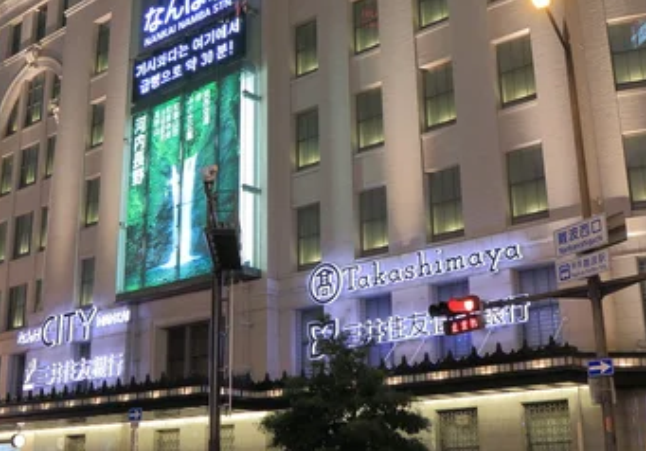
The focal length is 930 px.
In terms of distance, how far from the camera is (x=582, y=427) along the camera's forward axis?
28272mm

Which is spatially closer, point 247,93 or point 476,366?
point 476,366

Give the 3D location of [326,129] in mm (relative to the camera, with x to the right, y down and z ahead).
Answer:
(152, -3874, 37584)

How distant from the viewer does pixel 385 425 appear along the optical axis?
25058mm

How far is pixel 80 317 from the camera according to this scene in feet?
139

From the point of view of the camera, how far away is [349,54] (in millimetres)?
37897

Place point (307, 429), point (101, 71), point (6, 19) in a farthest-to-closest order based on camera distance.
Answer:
1. point (6, 19)
2. point (101, 71)
3. point (307, 429)

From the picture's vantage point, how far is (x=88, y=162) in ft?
154

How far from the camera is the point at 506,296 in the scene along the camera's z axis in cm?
3104

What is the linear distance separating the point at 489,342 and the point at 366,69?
12400 mm

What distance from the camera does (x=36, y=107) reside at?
53.1m

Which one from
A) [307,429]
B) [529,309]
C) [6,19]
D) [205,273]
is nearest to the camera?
[307,429]

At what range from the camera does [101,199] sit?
44614mm

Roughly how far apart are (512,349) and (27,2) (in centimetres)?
3943

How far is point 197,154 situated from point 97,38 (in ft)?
44.0

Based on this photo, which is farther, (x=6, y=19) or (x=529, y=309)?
(x=6, y=19)

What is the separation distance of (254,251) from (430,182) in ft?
26.2

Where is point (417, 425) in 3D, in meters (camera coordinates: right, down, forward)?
(2.56, 5.38, 25.64)

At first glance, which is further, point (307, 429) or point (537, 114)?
point (537, 114)

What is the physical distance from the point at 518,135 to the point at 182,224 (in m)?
14.9

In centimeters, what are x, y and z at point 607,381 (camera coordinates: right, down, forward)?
(609, 333, 2032)

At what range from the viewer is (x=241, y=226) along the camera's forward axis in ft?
124

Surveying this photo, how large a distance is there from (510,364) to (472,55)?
12.0m
